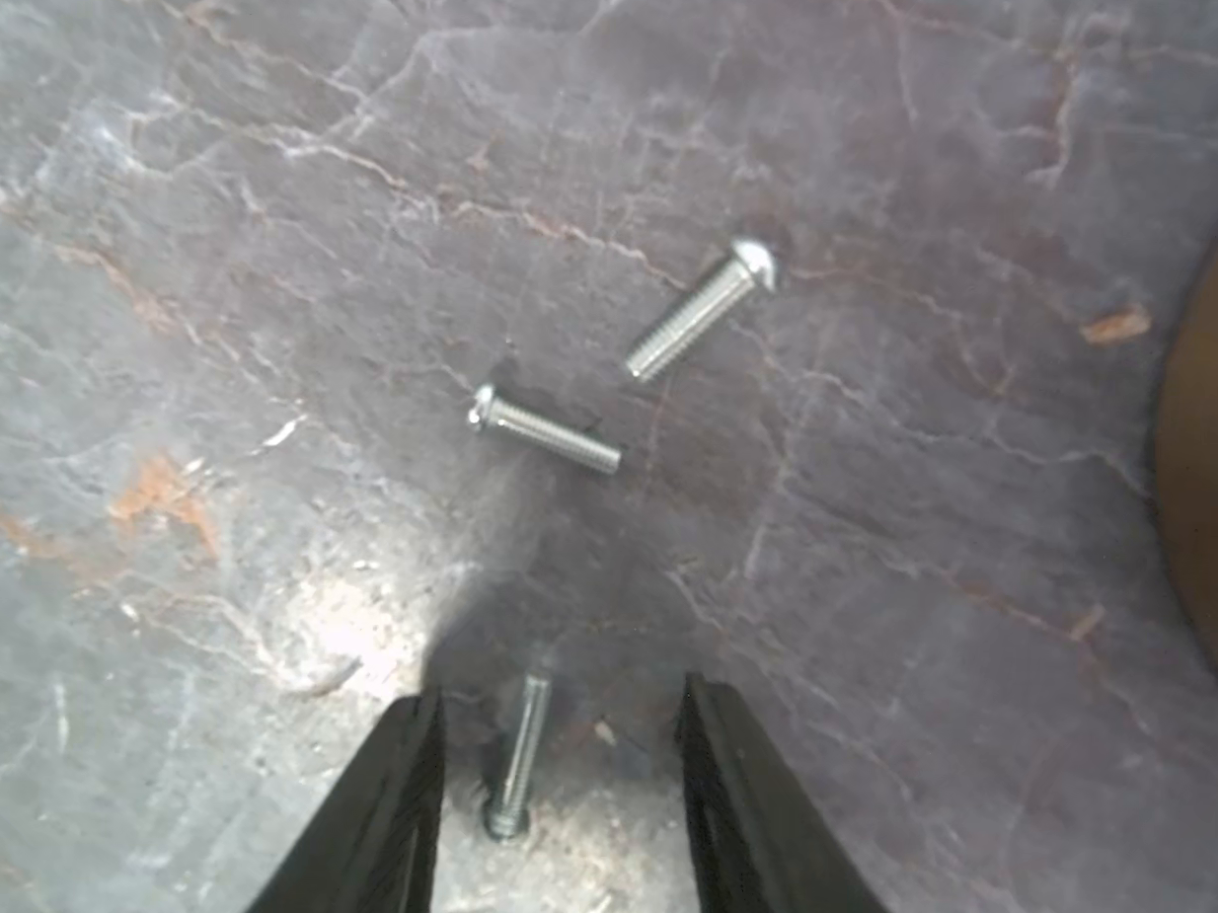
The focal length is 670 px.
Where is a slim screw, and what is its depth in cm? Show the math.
Position in the image: (509, 817)
Opposite edges: (500, 840), (541, 675)
Size in the image = √((541 - 500)² + (840 - 675)²) = 170 px
Actual size ≈ 2.5 cm
Depth = focal length · actual size / size in the image = 670 · 2.5 / 170 = 9.9 cm
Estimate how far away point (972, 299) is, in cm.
9.3
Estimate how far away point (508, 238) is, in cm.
9.6
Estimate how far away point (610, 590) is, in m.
0.098
